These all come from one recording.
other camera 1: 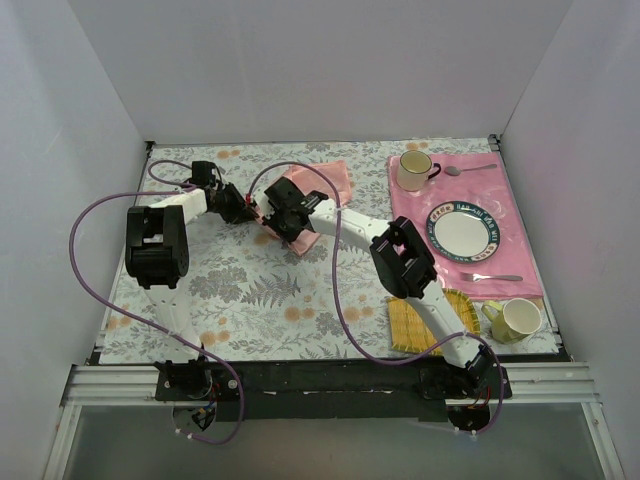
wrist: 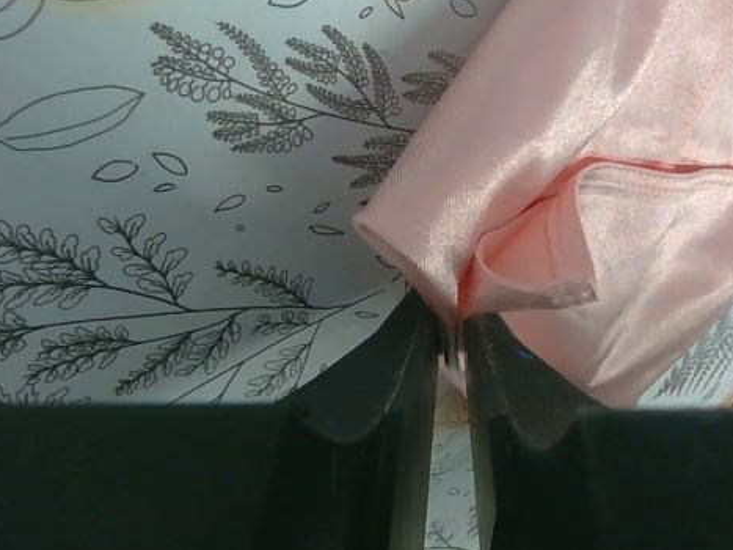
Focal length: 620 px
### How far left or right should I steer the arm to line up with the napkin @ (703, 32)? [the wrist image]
right 0.078 meters

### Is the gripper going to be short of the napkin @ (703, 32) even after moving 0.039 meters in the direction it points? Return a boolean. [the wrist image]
true

